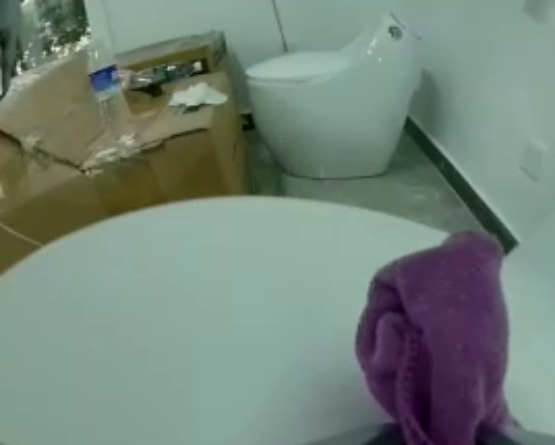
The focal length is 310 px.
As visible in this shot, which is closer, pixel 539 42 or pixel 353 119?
pixel 539 42

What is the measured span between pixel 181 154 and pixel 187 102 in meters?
0.207

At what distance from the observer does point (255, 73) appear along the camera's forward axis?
120.8 centimetres

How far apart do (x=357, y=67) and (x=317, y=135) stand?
28.9 centimetres

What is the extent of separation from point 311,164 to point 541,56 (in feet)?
3.014

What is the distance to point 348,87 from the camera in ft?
3.511

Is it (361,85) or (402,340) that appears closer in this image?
(402,340)

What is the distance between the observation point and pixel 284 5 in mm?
1488

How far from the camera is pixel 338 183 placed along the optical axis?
4.324ft

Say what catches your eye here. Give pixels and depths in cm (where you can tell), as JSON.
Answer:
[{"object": "lid", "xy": [162, 332]}, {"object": "cloth", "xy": [437, 363], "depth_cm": 7.9}]

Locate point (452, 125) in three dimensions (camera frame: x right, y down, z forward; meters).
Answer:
(0.638, -0.410, 1.084)

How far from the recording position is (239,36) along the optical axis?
5.271ft

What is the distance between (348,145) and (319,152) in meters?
0.118

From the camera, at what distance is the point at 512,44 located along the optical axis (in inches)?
25.96

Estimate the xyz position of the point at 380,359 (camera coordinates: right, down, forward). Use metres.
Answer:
(0.033, 0.048, 0.100)

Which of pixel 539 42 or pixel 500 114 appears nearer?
pixel 539 42

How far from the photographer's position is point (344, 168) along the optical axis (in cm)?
128.8

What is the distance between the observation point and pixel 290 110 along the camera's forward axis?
3.857 feet
